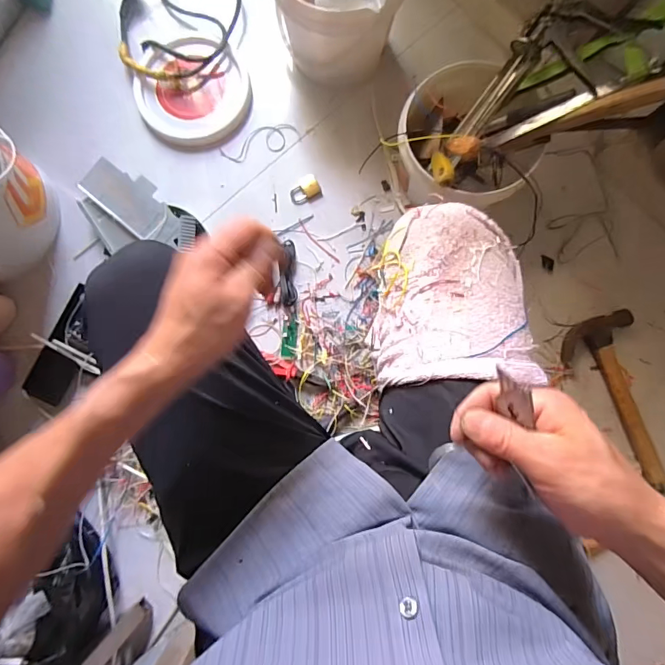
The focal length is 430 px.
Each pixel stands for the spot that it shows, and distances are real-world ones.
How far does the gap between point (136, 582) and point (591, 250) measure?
1023 millimetres

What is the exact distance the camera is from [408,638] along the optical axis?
0.846 ft

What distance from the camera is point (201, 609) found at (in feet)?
1.27

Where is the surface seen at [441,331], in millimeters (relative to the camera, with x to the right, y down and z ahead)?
(111, -3, 442)

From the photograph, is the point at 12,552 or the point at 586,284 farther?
the point at 586,284

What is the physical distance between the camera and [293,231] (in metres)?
0.82

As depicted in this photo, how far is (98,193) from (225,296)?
65.5 cm

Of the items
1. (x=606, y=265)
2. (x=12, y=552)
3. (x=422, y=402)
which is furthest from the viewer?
(x=606, y=265)

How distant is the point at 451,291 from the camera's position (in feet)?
1.48

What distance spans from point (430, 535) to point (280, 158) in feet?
2.38

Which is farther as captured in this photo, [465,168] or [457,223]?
[465,168]

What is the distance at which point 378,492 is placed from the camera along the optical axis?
0.37 metres

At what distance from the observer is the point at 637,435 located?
78.1 cm

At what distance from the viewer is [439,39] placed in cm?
85.0

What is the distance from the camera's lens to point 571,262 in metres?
0.81

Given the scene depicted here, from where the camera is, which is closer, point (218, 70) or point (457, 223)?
point (457, 223)

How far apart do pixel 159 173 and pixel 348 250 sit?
1.274 ft

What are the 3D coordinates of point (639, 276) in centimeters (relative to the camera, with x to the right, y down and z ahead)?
(56.3, -10.5, 79.2)

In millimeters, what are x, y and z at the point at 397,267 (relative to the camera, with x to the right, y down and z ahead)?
(75, -77, 498)

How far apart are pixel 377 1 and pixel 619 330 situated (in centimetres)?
69.9

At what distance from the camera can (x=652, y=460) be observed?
0.78 metres

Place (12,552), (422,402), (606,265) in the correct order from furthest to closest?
(606,265), (422,402), (12,552)

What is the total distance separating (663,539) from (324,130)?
797 millimetres
